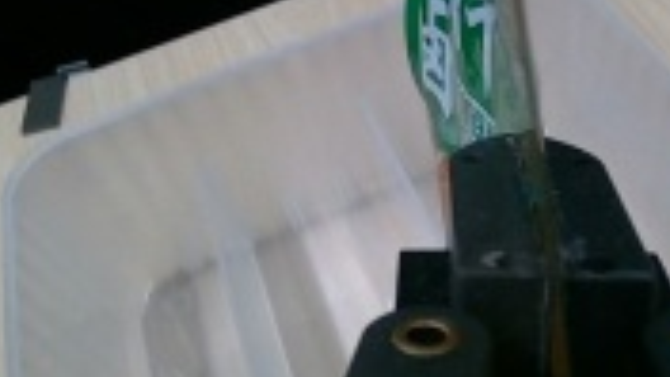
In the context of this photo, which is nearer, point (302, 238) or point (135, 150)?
point (135, 150)

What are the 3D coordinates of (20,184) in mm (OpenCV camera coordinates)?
(-114, -2, 320)

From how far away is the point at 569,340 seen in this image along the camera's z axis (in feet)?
0.248

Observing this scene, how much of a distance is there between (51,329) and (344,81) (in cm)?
14.6

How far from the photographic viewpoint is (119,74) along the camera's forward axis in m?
0.501

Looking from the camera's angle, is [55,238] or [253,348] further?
[253,348]

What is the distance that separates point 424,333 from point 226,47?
438 millimetres

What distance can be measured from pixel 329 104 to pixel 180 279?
10.8 centimetres

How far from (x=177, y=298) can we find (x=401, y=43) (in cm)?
15.2

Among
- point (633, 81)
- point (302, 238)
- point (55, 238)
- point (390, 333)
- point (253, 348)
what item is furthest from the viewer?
point (302, 238)

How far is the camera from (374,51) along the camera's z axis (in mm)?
346

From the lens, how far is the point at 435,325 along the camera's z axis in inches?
2.86

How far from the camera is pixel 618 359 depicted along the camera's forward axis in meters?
0.075

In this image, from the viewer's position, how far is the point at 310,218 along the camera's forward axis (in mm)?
393

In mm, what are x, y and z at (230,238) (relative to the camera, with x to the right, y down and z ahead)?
(-46, 22, 389)

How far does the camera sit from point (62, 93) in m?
0.500

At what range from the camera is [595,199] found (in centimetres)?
8.9

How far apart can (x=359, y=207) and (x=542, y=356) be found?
0.315 m

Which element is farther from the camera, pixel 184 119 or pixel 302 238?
pixel 302 238

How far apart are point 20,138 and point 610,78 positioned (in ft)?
1.068

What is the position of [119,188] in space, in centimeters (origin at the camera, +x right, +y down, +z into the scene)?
(-8.7, -0.1, 35.3)

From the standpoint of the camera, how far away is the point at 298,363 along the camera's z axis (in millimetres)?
350

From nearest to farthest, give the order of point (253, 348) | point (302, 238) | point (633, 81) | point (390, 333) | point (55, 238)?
point (390, 333) < point (633, 81) < point (55, 238) < point (253, 348) < point (302, 238)
